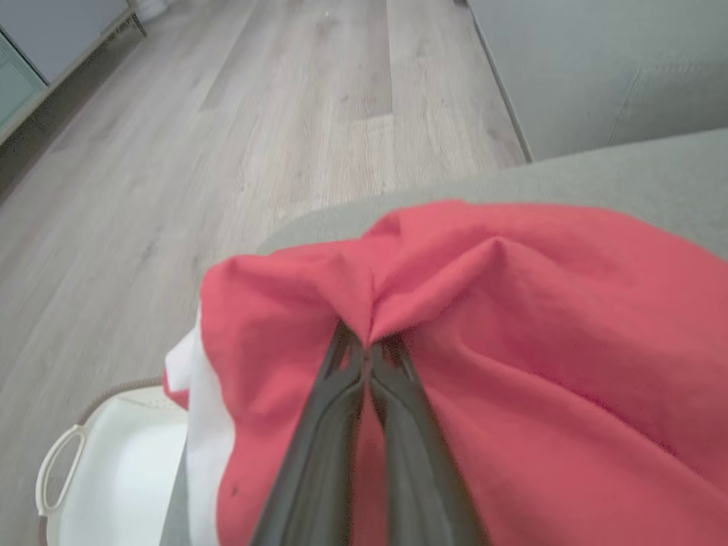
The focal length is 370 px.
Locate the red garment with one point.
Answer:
(562, 380)

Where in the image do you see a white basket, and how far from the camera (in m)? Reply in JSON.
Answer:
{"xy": [107, 471], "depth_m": 0.514}

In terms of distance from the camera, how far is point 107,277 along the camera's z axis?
94.1 centimetres

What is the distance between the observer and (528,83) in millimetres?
646

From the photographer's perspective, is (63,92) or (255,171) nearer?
(255,171)

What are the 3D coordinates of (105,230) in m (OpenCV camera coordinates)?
(-0.761, -0.126, 1.077)

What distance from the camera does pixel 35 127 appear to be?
1.786 metres

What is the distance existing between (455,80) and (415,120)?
0.211m

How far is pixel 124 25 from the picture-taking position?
7.962ft

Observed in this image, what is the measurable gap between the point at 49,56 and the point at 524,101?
2019 millimetres

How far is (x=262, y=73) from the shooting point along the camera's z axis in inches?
57.89

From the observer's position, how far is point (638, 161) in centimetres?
26.6

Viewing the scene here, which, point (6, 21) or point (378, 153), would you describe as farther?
point (6, 21)

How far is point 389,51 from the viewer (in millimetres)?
1316

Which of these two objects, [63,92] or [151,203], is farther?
[63,92]

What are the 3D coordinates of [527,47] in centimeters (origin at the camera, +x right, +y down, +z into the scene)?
(28.1, -38.9, 64.0)

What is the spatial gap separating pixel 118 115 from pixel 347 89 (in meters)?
1.072

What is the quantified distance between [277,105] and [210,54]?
31.25 inches

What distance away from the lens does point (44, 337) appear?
86.7 cm
